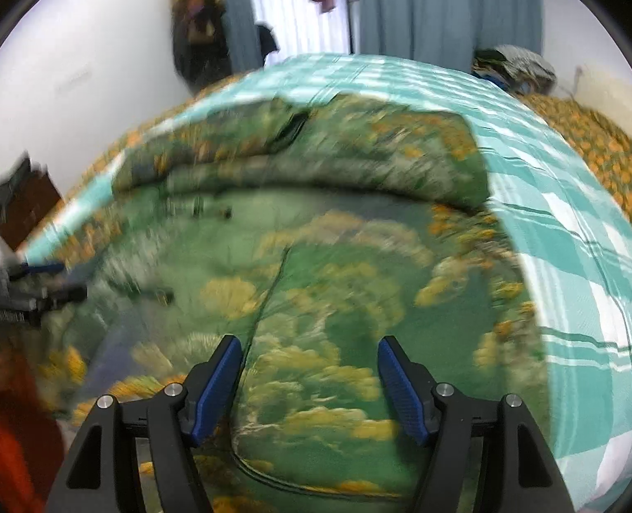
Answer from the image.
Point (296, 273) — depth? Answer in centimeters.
Point (296, 273) sits about 14.2 centimeters away.

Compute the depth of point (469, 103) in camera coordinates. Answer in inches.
Depth: 22.6 inches.

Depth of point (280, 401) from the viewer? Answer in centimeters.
Its depth is about 9.3 centimeters.

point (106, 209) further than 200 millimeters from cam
Yes

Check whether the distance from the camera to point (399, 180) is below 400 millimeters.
Yes

